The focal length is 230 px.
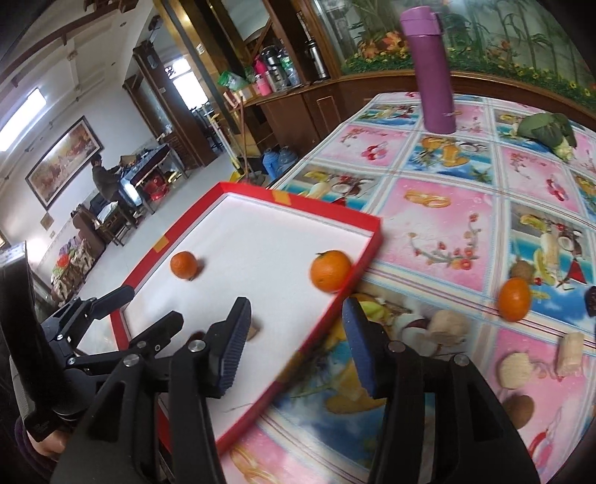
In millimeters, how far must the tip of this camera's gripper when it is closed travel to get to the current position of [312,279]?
52

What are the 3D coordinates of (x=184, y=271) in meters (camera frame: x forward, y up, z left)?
(0.236, -0.029, 0.125)

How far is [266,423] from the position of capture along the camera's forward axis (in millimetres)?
132

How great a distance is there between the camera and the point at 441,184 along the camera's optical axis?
0.737 ft

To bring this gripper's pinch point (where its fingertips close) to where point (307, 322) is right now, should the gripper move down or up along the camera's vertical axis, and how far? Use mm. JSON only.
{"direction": "down", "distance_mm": 25}

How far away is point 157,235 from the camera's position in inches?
93.66

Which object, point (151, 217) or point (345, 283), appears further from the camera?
point (151, 217)

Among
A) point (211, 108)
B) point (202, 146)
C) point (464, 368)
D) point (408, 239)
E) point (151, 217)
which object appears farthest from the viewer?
point (202, 146)

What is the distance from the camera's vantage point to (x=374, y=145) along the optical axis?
0.336 metres

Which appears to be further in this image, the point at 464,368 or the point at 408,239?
the point at 408,239

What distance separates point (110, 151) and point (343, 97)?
4.626 metres

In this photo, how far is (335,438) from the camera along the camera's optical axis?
0.362 feet

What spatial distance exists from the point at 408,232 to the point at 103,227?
12.466ft

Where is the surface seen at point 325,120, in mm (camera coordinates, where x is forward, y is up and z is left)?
(1336, 822, -199)

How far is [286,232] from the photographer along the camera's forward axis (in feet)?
0.828

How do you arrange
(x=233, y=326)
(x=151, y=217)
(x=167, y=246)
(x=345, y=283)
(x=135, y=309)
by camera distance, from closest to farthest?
(x=233, y=326) < (x=345, y=283) < (x=135, y=309) < (x=167, y=246) < (x=151, y=217)

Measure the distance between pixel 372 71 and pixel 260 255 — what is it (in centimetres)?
133.0

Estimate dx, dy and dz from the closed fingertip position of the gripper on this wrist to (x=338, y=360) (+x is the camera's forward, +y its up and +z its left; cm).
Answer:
(2.2, -4.7, -3.0)

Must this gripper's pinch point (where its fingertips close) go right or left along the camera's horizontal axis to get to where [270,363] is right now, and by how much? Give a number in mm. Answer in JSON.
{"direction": "left", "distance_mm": 21}

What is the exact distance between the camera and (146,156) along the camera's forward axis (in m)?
2.881

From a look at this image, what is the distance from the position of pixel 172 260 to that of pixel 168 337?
11.6 centimetres

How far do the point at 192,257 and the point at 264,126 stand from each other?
2.074 meters

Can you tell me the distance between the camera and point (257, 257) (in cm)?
24.1

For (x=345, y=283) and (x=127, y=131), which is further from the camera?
(x=127, y=131)

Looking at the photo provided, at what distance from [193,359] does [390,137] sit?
15.90 inches

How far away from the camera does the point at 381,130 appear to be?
0.361 m

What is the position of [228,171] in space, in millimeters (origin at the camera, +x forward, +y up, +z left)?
(2782, 960, 871)
